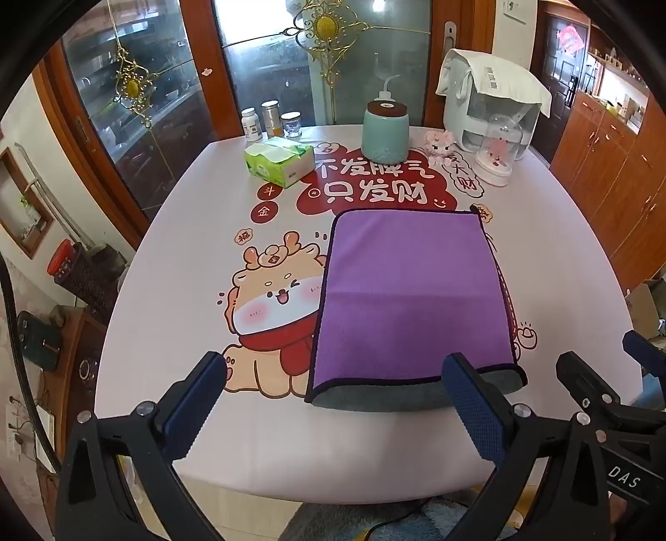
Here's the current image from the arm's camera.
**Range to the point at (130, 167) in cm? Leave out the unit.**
80.6

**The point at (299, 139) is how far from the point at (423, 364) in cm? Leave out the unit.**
65.3

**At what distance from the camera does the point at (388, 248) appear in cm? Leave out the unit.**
40.4

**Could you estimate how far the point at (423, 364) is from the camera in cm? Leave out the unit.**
30.3

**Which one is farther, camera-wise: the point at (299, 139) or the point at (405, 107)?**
point at (299, 139)

